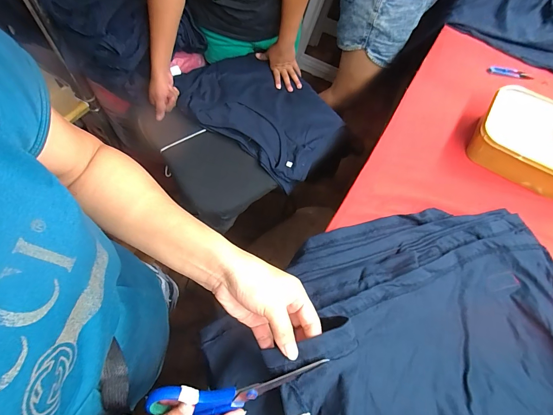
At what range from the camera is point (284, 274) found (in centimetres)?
32.1

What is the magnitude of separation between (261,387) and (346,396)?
0.084m

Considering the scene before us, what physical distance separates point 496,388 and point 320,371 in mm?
258

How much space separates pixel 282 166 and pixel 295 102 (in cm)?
21.8

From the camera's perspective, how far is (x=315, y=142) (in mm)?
776

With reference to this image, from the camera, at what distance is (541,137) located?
0.525 m

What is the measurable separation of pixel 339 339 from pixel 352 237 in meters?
0.211

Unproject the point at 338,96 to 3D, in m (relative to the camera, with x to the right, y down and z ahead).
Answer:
(0.230, -0.417, 1.112)

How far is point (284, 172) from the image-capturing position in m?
0.741

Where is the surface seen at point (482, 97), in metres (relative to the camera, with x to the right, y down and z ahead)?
(0.448, -0.240, 0.659)

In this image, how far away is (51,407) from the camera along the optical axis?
0.216 m

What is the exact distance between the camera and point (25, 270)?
0.188m

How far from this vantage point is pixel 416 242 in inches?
18.67

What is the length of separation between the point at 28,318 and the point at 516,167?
686 mm

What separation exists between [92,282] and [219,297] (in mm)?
116

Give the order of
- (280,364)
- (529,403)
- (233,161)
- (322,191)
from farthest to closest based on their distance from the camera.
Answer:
1. (322,191)
2. (233,161)
3. (529,403)
4. (280,364)

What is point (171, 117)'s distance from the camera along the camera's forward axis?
75.9 centimetres

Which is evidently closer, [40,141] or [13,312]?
[13,312]

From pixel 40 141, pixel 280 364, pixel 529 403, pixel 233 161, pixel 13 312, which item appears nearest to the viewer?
pixel 13 312

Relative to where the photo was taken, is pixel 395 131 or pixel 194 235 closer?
pixel 194 235

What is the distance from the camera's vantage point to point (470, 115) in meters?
0.634

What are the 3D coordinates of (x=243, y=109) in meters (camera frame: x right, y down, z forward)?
(-0.089, -0.263, 0.786)

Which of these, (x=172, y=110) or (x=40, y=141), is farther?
(x=172, y=110)
